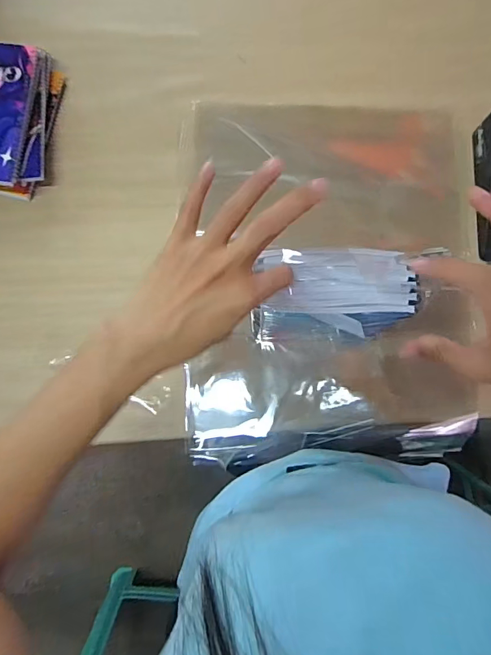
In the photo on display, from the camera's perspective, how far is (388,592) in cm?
21.8

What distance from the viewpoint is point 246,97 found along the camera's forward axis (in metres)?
0.684

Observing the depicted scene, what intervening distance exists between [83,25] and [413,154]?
56.3 cm

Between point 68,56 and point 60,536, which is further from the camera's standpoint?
point 60,536

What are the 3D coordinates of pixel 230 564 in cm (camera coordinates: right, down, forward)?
(-0.8, 12.9, 23.7)

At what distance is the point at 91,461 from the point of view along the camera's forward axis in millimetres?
1557

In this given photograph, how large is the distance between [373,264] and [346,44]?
0.492 metres

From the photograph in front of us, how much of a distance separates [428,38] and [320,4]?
184 millimetres

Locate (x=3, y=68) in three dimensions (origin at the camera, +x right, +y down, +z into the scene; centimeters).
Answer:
(-34.0, -36.4, 61.9)

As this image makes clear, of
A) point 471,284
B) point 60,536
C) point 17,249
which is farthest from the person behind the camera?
point 60,536

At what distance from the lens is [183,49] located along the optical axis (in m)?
0.686

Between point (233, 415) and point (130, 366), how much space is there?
34.5 cm

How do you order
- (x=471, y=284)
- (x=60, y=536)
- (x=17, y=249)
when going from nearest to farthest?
(x=471, y=284), (x=17, y=249), (x=60, y=536)

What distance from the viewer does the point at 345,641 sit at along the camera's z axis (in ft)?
0.667

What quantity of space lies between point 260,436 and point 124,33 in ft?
2.183

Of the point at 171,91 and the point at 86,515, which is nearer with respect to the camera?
the point at 171,91

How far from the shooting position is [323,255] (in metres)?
0.407

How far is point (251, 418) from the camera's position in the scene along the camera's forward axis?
2.007ft

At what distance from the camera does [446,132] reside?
2.117ft

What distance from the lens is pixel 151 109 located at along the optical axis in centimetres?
67.0

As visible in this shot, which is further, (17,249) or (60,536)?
(60,536)

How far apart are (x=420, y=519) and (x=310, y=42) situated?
719 millimetres

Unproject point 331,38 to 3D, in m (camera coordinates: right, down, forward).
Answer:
(0.138, -0.466, 0.687)
